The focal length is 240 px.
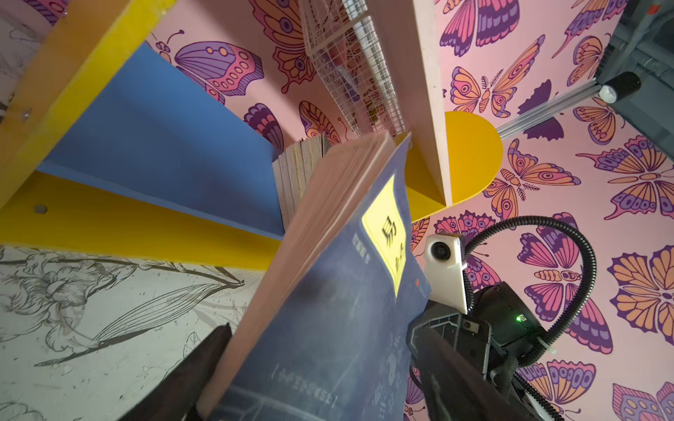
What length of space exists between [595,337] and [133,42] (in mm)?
939

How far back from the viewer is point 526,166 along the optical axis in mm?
734

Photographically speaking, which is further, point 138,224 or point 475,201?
point 475,201

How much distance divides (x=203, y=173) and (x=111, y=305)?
18.1cm

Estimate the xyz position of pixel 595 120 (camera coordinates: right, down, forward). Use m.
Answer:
(0.789, -0.230, 0.687)

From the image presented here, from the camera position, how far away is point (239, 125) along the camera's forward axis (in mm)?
411

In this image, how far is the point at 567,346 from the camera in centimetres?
57.8

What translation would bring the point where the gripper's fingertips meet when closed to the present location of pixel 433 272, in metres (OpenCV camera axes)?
(0.130, 0.023, 0.184)

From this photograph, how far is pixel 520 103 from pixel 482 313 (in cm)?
71.7

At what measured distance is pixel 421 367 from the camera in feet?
0.297

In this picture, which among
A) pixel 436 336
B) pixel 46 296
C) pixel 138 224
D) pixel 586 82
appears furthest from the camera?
pixel 586 82

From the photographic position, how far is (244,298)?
17.93 inches

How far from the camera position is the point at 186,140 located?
0.291 meters

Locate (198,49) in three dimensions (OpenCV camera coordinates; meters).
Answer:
(-0.218, -0.255, 0.413)

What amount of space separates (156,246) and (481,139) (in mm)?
604

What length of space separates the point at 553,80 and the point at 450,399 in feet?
3.089

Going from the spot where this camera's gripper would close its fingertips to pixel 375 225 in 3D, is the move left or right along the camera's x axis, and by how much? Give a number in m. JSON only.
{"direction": "right", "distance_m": 0.024}

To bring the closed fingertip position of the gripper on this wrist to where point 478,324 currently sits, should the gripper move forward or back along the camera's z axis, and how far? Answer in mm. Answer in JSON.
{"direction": "forward", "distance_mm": 158}

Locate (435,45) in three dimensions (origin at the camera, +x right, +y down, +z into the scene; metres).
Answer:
(0.080, -0.107, 0.169)

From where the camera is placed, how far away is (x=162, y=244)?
1.148 feet

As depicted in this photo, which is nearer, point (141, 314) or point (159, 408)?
point (159, 408)

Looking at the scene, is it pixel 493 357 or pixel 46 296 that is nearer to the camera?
pixel 46 296

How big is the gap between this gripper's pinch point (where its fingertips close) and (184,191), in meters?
0.233

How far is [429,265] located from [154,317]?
0.359 meters

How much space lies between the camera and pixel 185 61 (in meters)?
0.423

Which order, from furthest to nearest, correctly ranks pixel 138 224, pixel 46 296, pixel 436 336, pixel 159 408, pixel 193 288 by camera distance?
pixel 193 288 > pixel 138 224 > pixel 46 296 > pixel 436 336 > pixel 159 408

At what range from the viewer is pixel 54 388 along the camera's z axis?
220 mm
